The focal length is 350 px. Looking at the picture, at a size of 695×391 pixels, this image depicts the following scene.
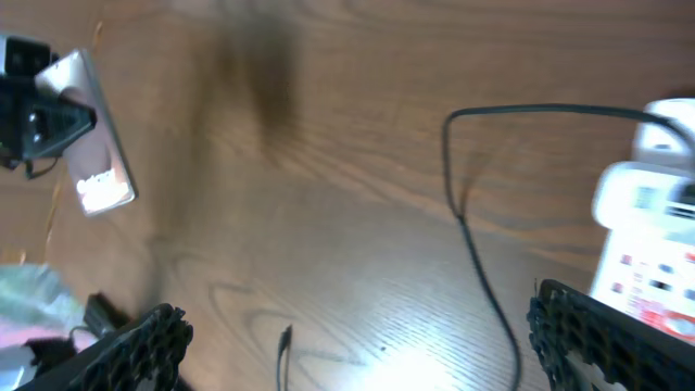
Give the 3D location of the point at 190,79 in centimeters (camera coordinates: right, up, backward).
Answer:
(-28.8, 21.3, -65.7)

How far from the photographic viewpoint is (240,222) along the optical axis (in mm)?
539

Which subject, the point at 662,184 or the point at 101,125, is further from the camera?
the point at 101,125

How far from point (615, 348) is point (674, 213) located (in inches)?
9.47

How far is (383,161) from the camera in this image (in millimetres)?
415

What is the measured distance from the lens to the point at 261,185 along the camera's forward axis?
1.713 feet

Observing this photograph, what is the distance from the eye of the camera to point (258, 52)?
1.829ft

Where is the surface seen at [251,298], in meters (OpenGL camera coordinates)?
(-0.134, -0.151, -0.508)

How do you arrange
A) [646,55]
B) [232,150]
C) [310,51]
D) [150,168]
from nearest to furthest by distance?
[646,55]
[310,51]
[232,150]
[150,168]

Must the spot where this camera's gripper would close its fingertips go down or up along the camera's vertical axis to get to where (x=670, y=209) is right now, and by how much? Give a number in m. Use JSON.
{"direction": "up", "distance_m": 0.024}

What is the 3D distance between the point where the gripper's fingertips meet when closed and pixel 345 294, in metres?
0.340

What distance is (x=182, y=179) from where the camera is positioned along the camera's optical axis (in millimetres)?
636

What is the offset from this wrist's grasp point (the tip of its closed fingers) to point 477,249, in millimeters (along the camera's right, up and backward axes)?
(132, -20, -253)

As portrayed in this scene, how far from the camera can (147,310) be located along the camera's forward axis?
0.655 meters

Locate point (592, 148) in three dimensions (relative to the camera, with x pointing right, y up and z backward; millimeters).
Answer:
(217, 39, -305)

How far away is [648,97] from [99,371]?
0.387 metres

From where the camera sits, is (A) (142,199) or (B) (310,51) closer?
(B) (310,51)

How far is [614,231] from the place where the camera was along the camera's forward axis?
0.270 m

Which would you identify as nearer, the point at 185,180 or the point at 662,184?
the point at 662,184

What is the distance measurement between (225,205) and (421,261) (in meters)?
0.335

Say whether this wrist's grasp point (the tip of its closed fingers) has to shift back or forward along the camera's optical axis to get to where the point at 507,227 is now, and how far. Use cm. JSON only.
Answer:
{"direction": "forward", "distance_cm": 23.9}

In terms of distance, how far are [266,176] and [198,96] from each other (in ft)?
0.806

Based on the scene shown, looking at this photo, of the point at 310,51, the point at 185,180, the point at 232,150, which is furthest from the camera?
the point at 185,180

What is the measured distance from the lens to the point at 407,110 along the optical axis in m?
0.405

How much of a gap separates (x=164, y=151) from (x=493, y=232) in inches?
24.06

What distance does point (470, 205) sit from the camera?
35.6cm

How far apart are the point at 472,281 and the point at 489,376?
8.7 centimetres
